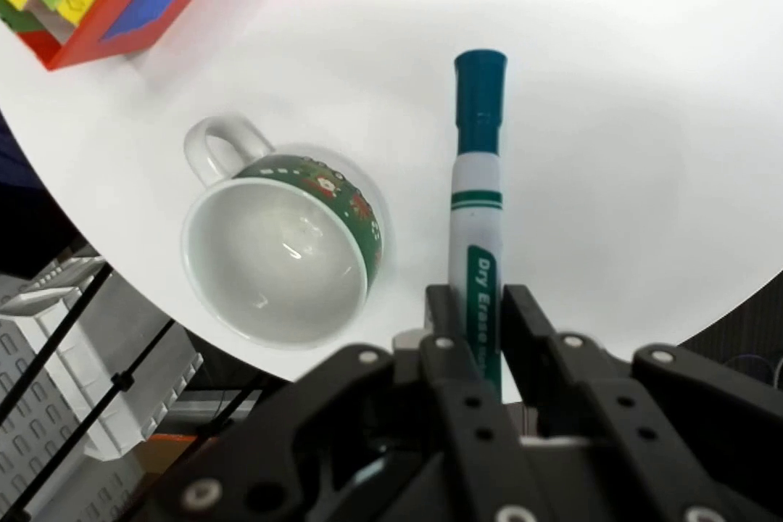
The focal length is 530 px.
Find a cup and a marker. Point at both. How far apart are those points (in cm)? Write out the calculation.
Cup: at (283, 234), depth ≈ 40.8 cm
Marker: at (479, 64), depth ≈ 17.0 cm
Offset across the image ≈ 11.4 cm
Depth offset = 40.8 - 17.0 = 23.8 cm
Distance = √(offset across the image² + depth offset²) = √(11.4² + 23.8²) = 26.4 cm
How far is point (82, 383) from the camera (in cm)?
123.9
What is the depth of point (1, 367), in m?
1.288
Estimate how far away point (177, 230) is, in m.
0.443
